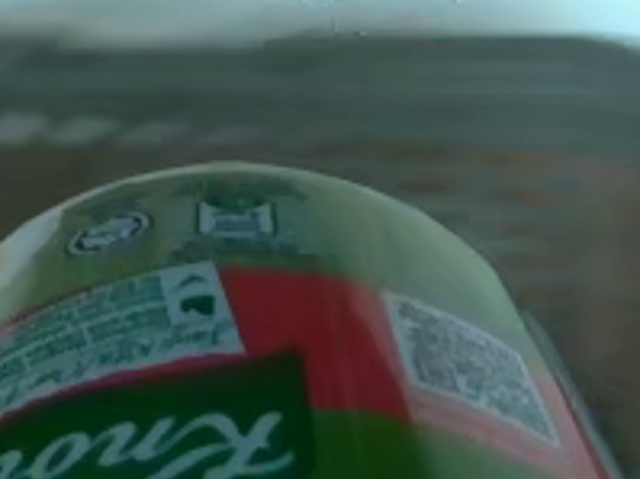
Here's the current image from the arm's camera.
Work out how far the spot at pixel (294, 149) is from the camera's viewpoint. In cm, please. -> 41 centimetres
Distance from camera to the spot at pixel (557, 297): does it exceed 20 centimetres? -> Yes
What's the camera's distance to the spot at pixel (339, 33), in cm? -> 37 centimetres
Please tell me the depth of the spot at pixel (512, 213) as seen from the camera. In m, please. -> 0.42 metres
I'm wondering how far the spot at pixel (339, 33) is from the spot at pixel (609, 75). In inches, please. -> 4 inches
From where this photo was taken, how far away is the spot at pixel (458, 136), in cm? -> 38 centimetres
